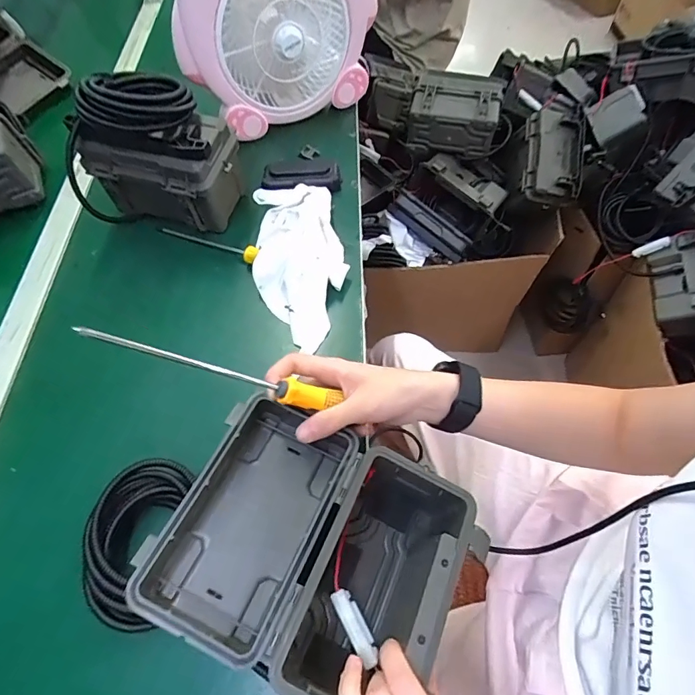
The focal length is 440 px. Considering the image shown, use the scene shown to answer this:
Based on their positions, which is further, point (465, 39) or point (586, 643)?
point (465, 39)

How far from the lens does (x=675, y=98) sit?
804 millimetres

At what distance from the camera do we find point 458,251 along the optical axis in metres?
0.819

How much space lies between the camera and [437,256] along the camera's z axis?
2.769 ft

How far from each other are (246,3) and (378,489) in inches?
26.61

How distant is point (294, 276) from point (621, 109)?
72.4 centimetres

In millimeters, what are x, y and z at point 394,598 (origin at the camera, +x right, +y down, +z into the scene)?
(40, 215, 377)

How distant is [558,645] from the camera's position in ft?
1.312

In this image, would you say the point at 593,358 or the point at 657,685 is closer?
the point at 657,685

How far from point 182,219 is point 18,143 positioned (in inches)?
10.65

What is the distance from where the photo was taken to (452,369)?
41.1cm

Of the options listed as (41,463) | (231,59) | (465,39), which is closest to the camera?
(41,463)

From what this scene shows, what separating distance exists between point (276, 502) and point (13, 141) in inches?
24.06

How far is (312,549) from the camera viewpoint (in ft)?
1.037

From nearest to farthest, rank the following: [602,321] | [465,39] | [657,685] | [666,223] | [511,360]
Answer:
[657,685]
[666,223]
[602,321]
[511,360]
[465,39]

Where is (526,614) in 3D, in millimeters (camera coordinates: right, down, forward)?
(178, 265, 437)

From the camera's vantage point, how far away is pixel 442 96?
0.785m

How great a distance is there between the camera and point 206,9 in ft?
1.750

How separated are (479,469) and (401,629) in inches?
10.52

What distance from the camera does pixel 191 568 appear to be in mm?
326

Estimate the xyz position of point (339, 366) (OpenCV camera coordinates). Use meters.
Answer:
(-0.007, 0.016, 0.378)

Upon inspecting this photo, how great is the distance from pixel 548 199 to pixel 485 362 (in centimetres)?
50.6

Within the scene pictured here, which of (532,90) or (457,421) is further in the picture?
(532,90)
